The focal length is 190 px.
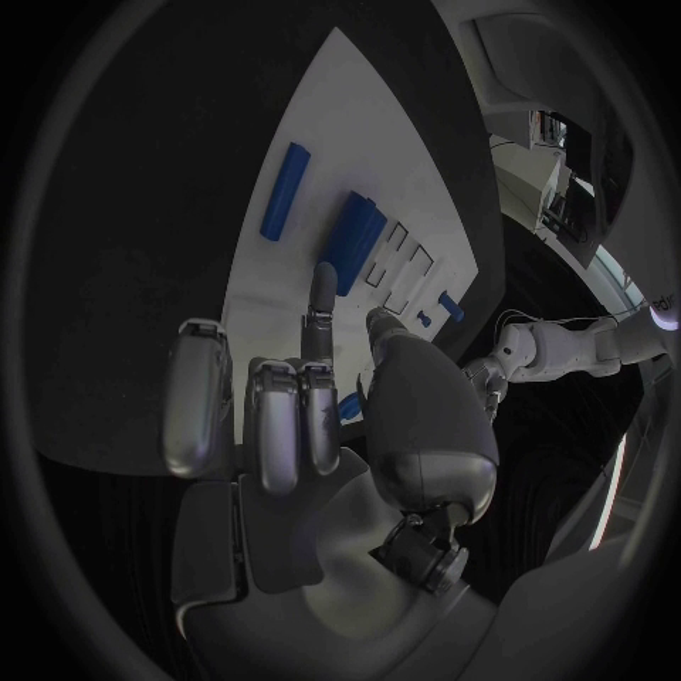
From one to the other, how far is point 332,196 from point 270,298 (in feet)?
0.269

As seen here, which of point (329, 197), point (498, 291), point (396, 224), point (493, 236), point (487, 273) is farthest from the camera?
point (498, 291)

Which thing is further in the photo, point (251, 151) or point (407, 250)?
point (407, 250)

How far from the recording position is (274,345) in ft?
0.553

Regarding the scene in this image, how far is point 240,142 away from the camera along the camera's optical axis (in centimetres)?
8.2

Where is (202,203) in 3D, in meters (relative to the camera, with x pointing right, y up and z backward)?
(-0.084, 0.069, -0.091)

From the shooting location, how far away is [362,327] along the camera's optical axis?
0.230m

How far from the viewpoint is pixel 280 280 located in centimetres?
14.7

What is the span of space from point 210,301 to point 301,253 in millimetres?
80

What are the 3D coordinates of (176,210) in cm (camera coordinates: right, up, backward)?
(-10.0, 6.5, -8.5)

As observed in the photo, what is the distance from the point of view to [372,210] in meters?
0.115

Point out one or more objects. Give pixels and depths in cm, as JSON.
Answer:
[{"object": "thick cylinder", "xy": [355, 226], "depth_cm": 12.0}]

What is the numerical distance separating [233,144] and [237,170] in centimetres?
1.4

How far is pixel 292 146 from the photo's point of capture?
0.086 m

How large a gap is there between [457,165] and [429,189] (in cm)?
5.5

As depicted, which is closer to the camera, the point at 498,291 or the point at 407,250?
the point at 407,250

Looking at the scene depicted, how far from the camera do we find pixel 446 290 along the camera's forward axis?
0.878 ft

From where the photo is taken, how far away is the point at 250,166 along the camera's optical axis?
0.094m
